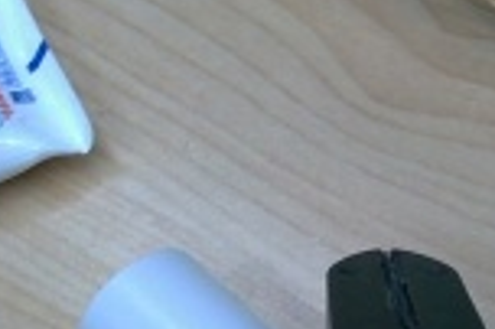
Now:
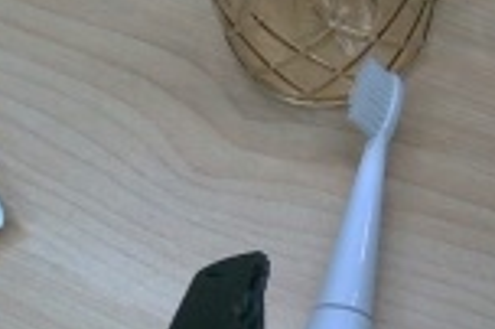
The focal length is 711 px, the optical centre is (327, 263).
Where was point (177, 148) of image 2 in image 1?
[346, 65]
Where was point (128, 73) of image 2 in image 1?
out of view
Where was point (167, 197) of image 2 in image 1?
[331, 132]
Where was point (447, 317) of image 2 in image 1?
out of view
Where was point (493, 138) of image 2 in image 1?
out of view
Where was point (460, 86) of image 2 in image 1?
out of view
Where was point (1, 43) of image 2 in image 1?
out of view
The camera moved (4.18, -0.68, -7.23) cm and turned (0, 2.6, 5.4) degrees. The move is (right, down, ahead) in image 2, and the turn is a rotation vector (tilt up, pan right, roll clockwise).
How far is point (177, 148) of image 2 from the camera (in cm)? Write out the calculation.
Match in image 1: (346, 65)
Lens distortion: small
Without the rotation = (346, 65) rotated by (0, -2.6, -5.4) degrees = (295, 66)
Disparity in x = 295 - 177 = 118 px
Pixels from centre = 295 - 327 = -32 px
Depth = (focal length * move right - pixels from centre * move ahead) / disparity = (711 * 4.18 - (-32) * (-7.23)) / 118 = (2971.98 - 231.36) / 118 = 2740.62 / 118 = 23.2 cm
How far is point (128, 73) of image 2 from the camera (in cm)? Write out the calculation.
Match in image 1: out of view, so can't triangulate
Depth ~ 24.6 cm
